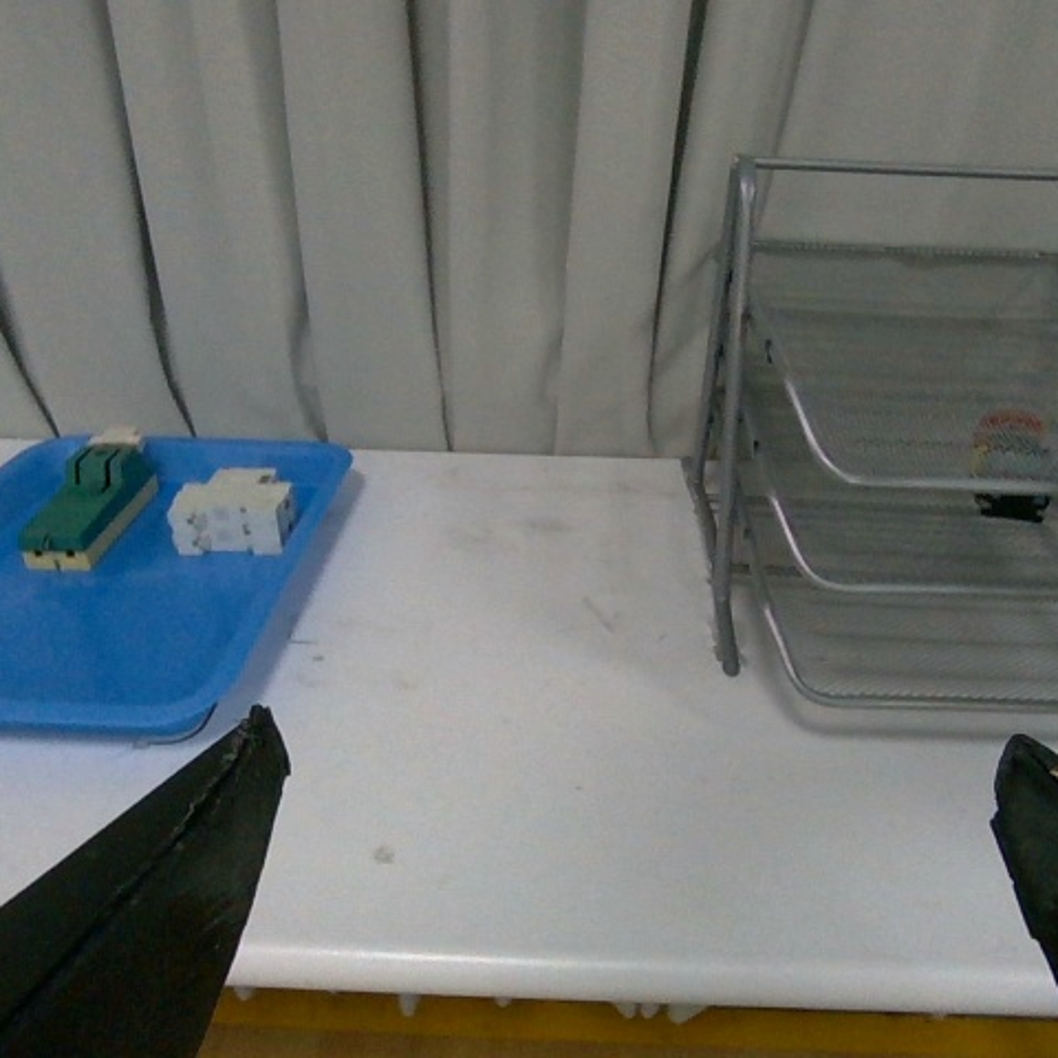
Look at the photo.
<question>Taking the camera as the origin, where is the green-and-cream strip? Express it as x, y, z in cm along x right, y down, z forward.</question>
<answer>(-32.8, -2.7, 62.2)</answer>
